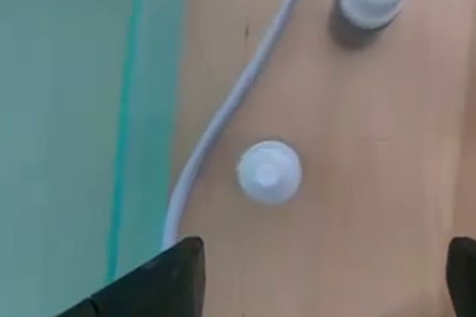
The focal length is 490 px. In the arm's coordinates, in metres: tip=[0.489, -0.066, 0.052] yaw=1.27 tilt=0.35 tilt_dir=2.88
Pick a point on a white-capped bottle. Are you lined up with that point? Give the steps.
White-capped bottle: pixel (269, 169)
Spot straight below the gripper: (307, 240)
Gap right in the image ≈ -0.012 m
Gap up in the image ≈ 0.023 m
Image right, in the arm's axes = (cos(yaw), sin(yaw)) = (cos(1.27), sin(1.27)) = (0.296, 0.955)
Image up, in the arm's axes = (-sin(yaw), cos(yaw)) = (-0.955, 0.296)
Move = gap right · image right + gap up · image up = -0.012 · (0.296, 0.955) + 0.023 · (-0.955, 0.296) = (-0.026, -0.005) m
New position = tip + move = (0.489, -0.066) + (-0.026, -0.005) = (0.463, -0.071) m
Distance to move = √((-0.026)² + (-0.005)²) = 0.026 m
Lined up (within 0.02 m)? 0.026 ≥ 0.02, so no
